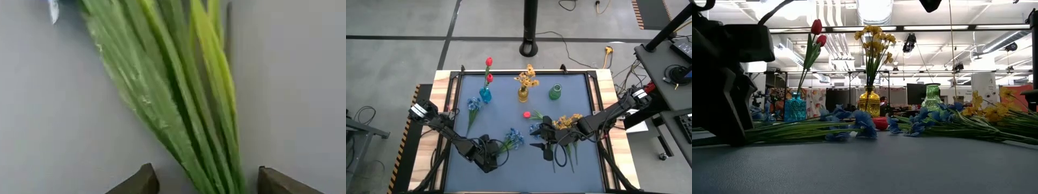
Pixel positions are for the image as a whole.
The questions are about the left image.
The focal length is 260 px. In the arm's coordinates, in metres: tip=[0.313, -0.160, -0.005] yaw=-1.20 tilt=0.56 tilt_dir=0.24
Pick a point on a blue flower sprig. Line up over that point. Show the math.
Blue flower sprig: pixel (181, 106)
Going straight down, the gripper lands at: (207, 177)
Offset right in the picture ≈ -0.012 m
Offset up in the picture ≈ 0.027 m
Picture right, in the arm's axes = (cos(yaw), sin(yaw)) = (cos(-1.20), sin(-1.20)) = (0.362, -0.932)
Picture up, in the arm's axes = (-sin(yaw), cos(yaw)) = (0.932, 0.362)
Move = offset right · picture right + offset up · picture up = -0.012 · (0.362, -0.932) + 0.027 · (0.932, 0.362) = (0.021, 0.021) m
Target = tip + move = (0.313, -0.160) + (0.021, 0.021) = (0.334, -0.139) m
Distance to move = √(0.021² + 0.021²) = 0.030 m
Already lined up (within 0.02 m)? 0.030 ≥ 0.02, so no
